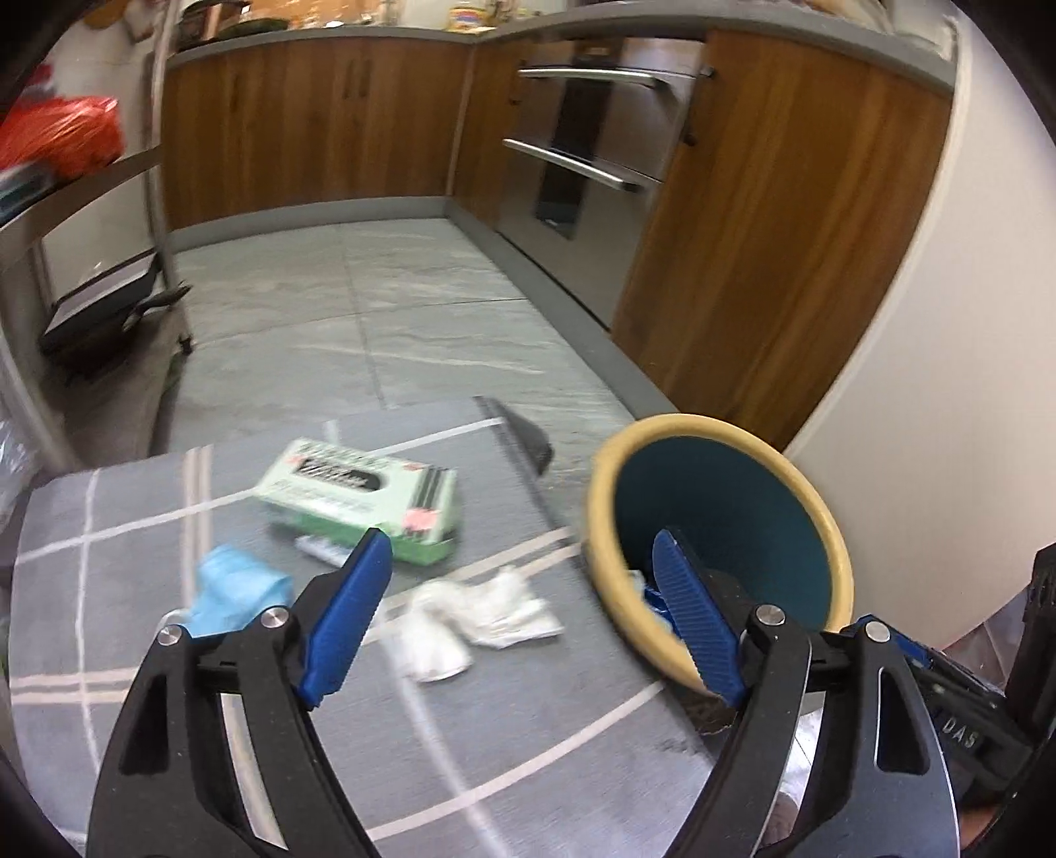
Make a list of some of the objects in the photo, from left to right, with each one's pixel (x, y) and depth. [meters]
- blue face mask: [235, 586], 0.176 m
- green cardboard box: [336, 493], 0.239 m
- wooden kitchen cabinet: [492, 106], 0.959 m
- crumpled white tissue: [501, 612], 0.226 m
- stainless steel oven: [600, 123], 0.626 m
- yellow-rimmed trash bin: [748, 513], 0.379 m

